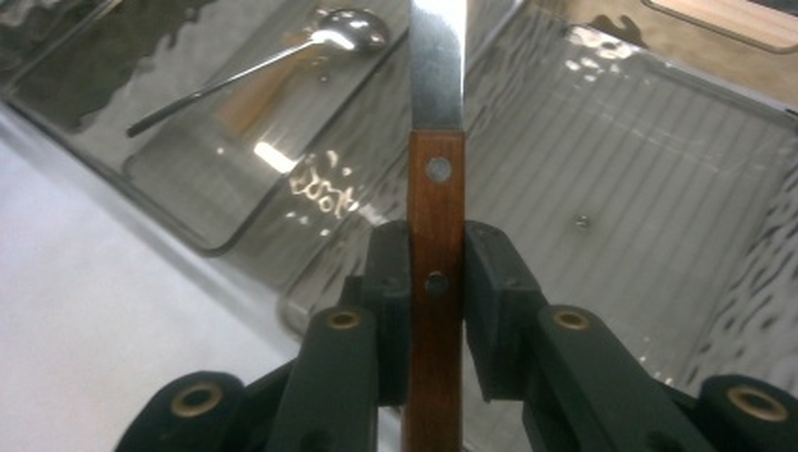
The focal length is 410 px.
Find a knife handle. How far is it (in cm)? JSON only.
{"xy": [435, 204], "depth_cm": 8.4}
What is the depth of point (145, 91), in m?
0.252
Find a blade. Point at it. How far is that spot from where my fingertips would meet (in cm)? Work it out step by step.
Where the fingertips would meet: at (430, 257), depth ~ 11.2 cm
Blade: at (433, 27), depth ~ 8.5 cm
Forward = object depth - fingertip depth = 8.5 - 11.2 = -2.7 cm
Right of the fingertips ~ -0.1 cm
Down from the fingertips ~ -5.0 cm
Total distance = sqrt(forward**2 + right**2 + down**2) = sqrt((-2.7)**2 + (-0.1)**2 + (-5.0)**2) = 5.7 cm
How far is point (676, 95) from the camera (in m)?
0.246
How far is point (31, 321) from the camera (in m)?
0.234
